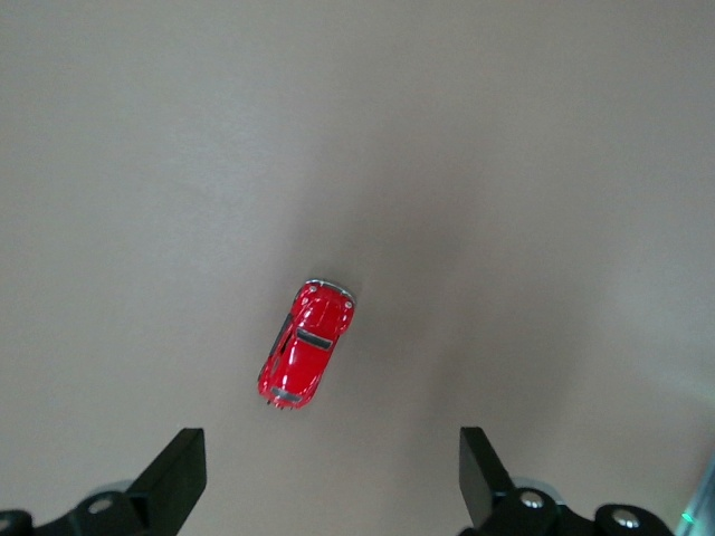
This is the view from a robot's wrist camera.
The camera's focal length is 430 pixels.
[INFO] red beetle toy pixel: <308, 344>
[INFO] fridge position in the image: not in frame
